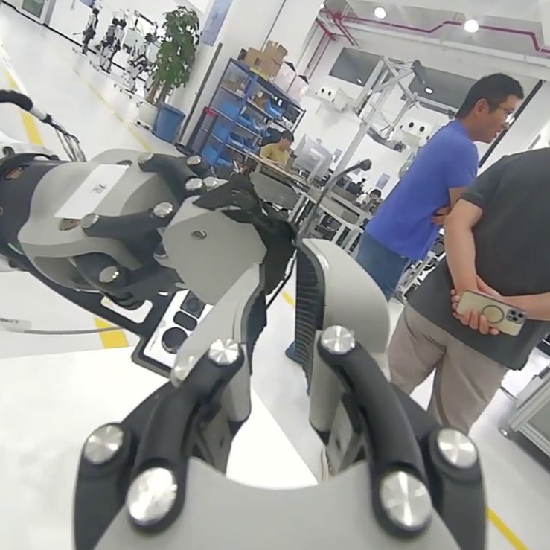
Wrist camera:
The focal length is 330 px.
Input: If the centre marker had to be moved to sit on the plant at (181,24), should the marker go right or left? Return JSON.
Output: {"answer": "left"}
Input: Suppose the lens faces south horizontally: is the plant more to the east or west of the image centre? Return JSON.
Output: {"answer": "east"}
